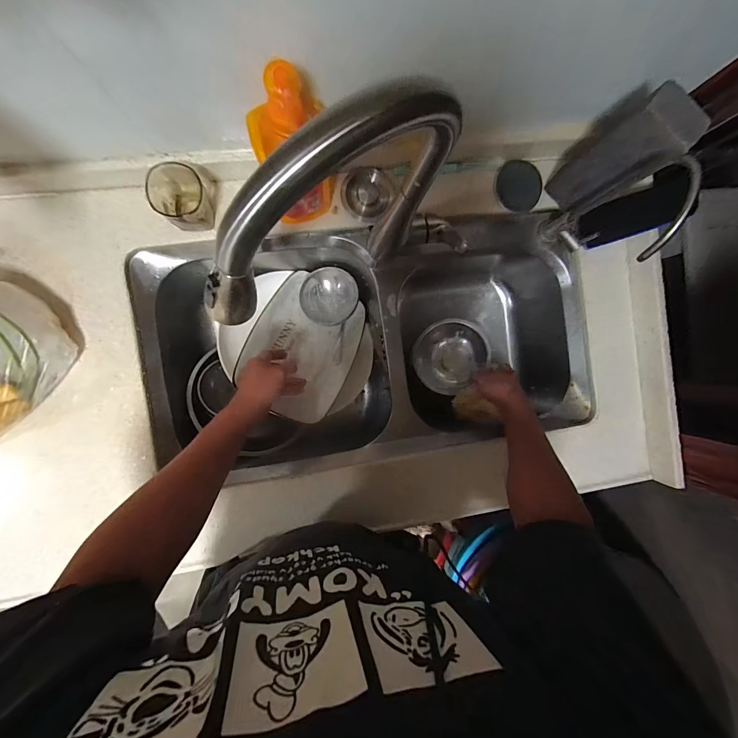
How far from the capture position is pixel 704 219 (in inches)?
42.33

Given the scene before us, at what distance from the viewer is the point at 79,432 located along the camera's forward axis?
532 mm

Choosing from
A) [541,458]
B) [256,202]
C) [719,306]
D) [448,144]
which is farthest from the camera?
[719,306]

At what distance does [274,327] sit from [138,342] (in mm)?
222

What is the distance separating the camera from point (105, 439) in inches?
21.07

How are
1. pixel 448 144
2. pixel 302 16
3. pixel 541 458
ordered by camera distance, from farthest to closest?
pixel 302 16 > pixel 541 458 > pixel 448 144

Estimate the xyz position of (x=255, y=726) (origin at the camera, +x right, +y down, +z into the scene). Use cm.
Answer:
(-6.4, 20.3, 19.6)

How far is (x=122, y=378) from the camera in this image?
0.537m

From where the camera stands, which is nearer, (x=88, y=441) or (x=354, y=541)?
(x=354, y=541)

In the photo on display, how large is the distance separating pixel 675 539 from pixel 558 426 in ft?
1.028

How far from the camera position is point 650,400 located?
0.630m

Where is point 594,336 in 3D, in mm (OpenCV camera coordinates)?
(413, -61, 636)

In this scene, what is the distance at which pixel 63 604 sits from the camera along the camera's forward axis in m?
0.266

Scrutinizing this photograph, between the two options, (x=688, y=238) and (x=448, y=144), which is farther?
(x=688, y=238)

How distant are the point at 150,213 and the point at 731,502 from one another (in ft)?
3.356

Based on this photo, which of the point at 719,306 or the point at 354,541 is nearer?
the point at 354,541

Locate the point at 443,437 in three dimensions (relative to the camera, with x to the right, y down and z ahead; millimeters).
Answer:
(135, 123, 629)

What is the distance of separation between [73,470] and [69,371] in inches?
6.05

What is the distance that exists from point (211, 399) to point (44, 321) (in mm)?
253

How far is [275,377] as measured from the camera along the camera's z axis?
1.659ft

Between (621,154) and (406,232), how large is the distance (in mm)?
311

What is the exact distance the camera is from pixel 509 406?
0.565 m

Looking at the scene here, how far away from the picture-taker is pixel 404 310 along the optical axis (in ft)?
2.477
